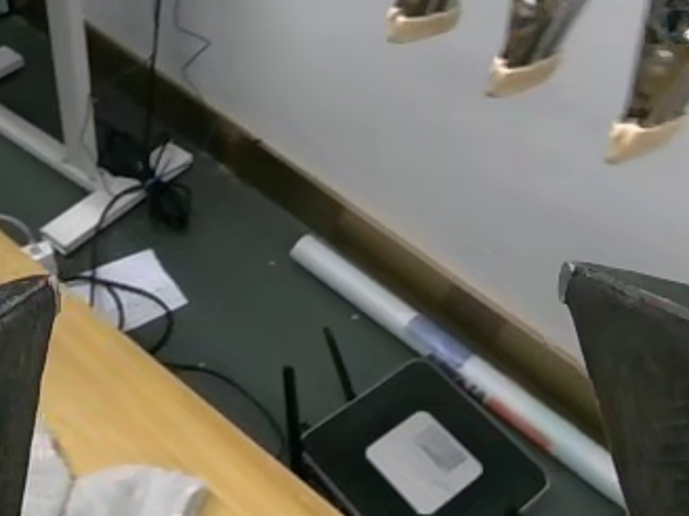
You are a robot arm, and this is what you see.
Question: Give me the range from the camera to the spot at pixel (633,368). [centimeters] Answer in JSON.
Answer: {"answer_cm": 9.3}

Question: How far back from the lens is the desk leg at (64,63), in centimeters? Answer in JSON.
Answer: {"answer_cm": 116.0}

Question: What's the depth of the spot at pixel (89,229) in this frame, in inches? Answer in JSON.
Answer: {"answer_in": 47.4}

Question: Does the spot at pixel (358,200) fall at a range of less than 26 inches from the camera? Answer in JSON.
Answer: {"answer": false}

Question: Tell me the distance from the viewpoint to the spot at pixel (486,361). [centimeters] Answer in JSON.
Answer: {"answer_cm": 116.9}

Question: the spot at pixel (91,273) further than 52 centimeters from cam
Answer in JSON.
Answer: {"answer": true}

